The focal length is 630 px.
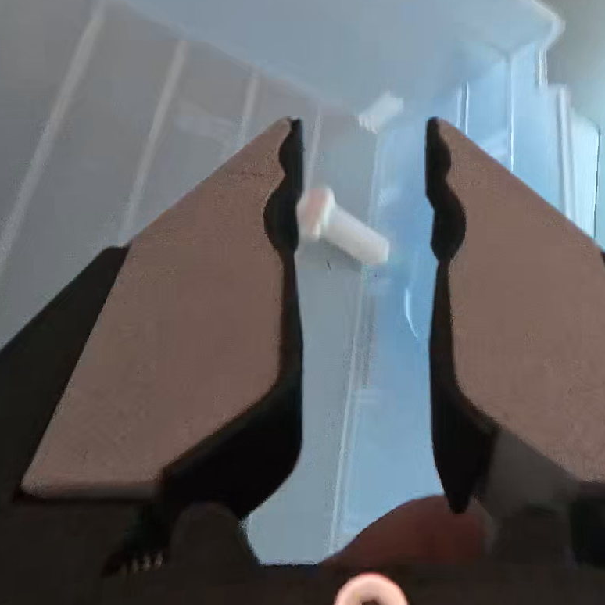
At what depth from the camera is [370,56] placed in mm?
260

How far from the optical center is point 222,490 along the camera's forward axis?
0.245ft

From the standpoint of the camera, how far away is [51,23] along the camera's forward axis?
0.775 ft

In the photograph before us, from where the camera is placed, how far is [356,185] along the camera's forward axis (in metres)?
0.292
